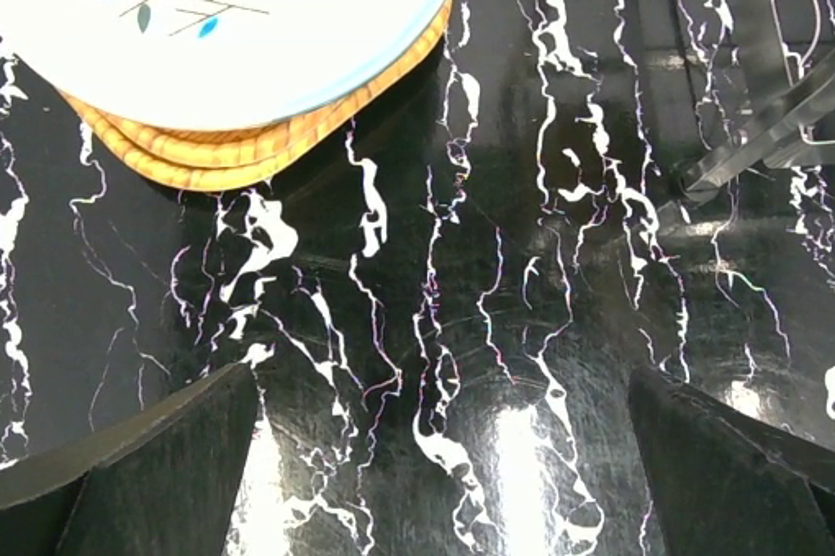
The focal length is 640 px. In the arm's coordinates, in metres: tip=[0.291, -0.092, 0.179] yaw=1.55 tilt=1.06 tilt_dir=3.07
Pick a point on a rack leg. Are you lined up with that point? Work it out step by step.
Rack leg: pixel (814, 85)
Spot straight below the gripper: (415, 408)
Error right in the image ≈ 0.142 m
Error up in the image ≈ 0.119 m
Image right, in the arm's axes = (cos(yaw), sin(yaw)) = (cos(1.55), sin(1.55)) = (0.021, 1.000)
Image up, in the arm's axes = (-sin(yaw), cos(yaw)) = (-1.000, 0.021)
Move = error right · image right + error up · image up = 0.142 · (0.021, 1.000) + 0.119 · (-1.000, 0.021) = (-0.116, 0.144) m
Goal = tip + move = (0.291, -0.092) + (-0.116, 0.144) = (0.175, 0.052) m
Length of the move = √((-0.116)² + 0.144²) = 0.185 m
Lined up (within 0.02 m)? 0.185 ≥ 0.02, so no
